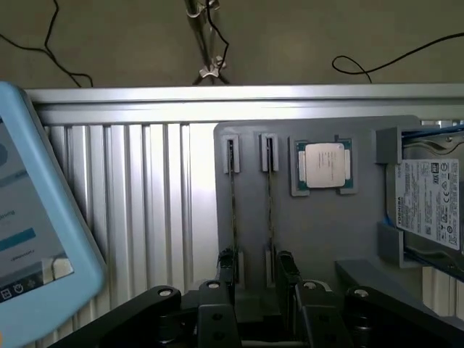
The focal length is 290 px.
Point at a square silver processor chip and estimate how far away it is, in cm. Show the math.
Position in the image: (324, 157)
Edges: (325, 143), (325, 187)
Apparent span = 187 − 143 = 44 px
Physical span ≈ 4.2 cm
Distance = focal length × physical span / apparent span = 290 × 4.2 / 44 = 27.7 cm
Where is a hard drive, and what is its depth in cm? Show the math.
Position in the image: (424, 185)
Edges: (424, 131), (424, 262)
Apparent span = 262 − 131 = 131 px
Physical span ≈ 10.4 cm
Distance = focal length × physical span / apparent span = 290 × 10.4 / 131 = 23.0 cm
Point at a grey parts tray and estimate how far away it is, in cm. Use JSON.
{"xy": [326, 226], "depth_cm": 28.4}
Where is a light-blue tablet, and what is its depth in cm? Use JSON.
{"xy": [52, 264], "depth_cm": 25.7}
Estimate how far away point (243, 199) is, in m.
0.28
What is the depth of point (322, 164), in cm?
26.8
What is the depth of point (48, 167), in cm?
25.1
